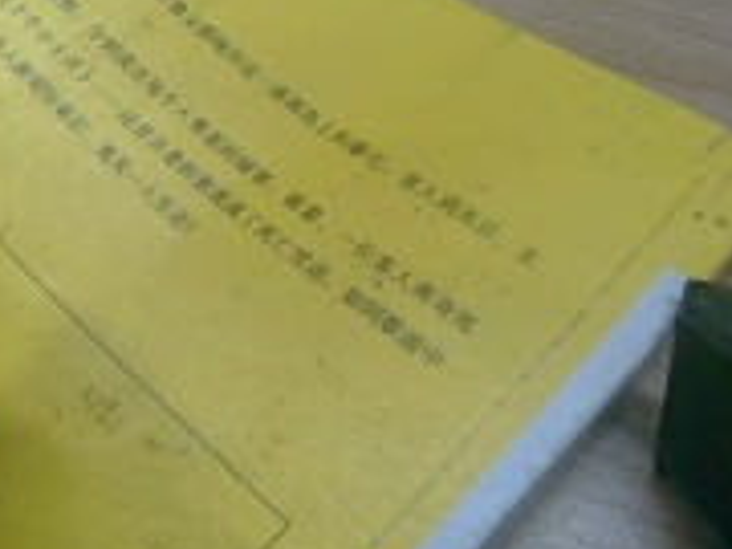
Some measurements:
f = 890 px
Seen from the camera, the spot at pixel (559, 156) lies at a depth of 4.5 in.
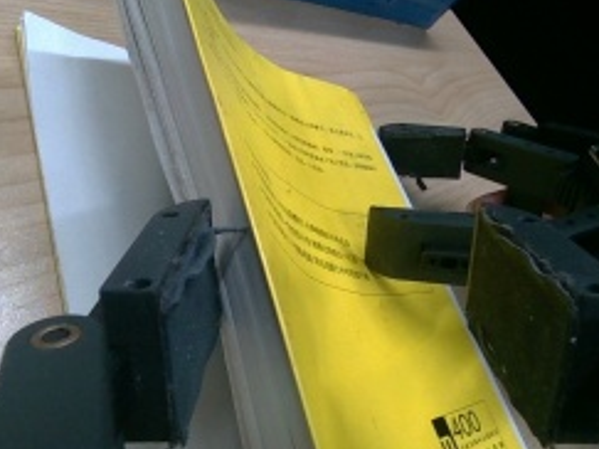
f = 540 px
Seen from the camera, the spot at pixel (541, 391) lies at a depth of 3.2 in.
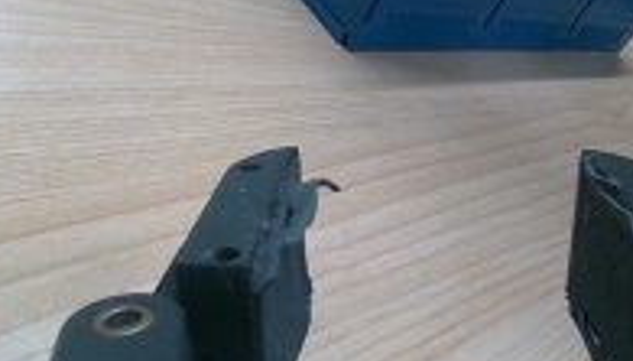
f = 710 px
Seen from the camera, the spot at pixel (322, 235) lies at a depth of 8.4 in.
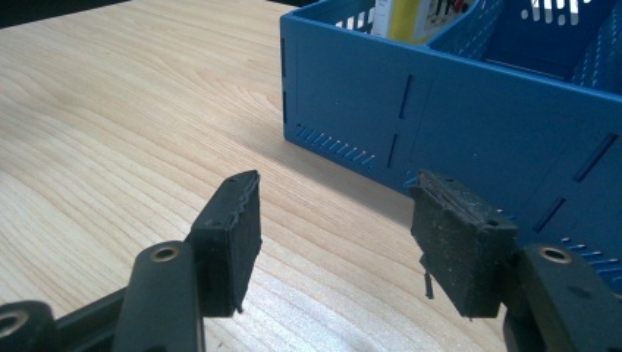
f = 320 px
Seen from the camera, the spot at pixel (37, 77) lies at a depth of 12.4 in.
